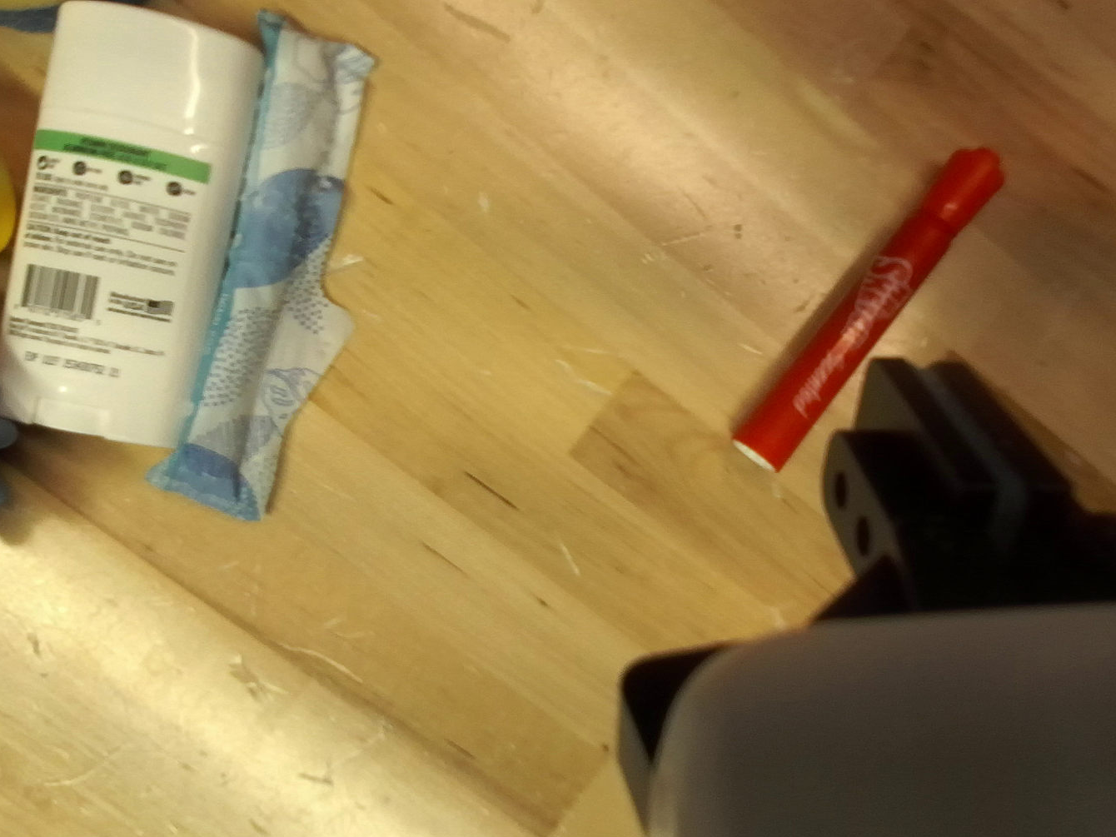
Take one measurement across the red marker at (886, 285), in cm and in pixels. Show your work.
True size ≈ 12.1 cm
Opposite edges: (751, 457), (993, 152)
Size in pixels = √((993 − 751)² + (457 − 152)²) = 389 px
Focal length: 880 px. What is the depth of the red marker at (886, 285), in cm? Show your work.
Depth = focal length × true size / size in pixels = 880 × 12.1 / 389 = 27.4 cm
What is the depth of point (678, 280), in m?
0.284
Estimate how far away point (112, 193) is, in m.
0.237
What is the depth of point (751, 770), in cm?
6.7
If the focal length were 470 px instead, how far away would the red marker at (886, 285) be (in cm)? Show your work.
Depth = focal length × true size / size in pixels = 470 × 12.1 / 389 = 14.6 cm
